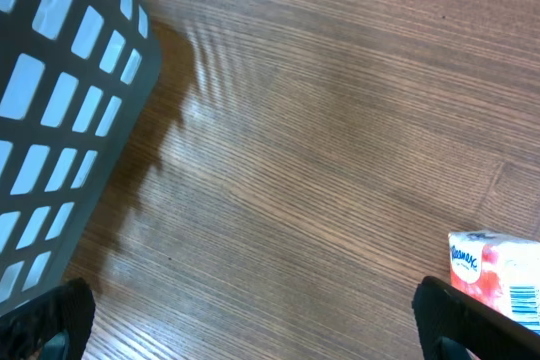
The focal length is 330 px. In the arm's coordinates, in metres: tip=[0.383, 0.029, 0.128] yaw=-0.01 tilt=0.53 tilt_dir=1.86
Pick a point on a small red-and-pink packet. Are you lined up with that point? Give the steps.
Small red-and-pink packet: at (502, 264)
Going straight down, the gripper lands at: (287, 238)
Gap right in the picture ≈ 0.112 m
Gap up in the picture ≈ -0.004 m
Picture right, in the arm's axes = (cos(yaw), sin(yaw)) = (cos(-0.01), sin(-0.01)) = (1.000, -0.010)
Picture up, in the arm's axes = (-sin(yaw), cos(yaw)) = (0.010, 1.000)
Move = gap right · picture right + gap up · picture up = 0.112 · (1.000, -0.010) + (-0.004) · (0.010, 1.000) = (0.112, -0.005) m
Target = tip + move = (0.383, 0.029) + (0.112, -0.005) = (0.495, 0.024) m
Distance to move = √(0.112² + (-0.005)²) = 0.112 m
Lined up (within 0.02 m)? 0.112 ≥ 0.02, so no
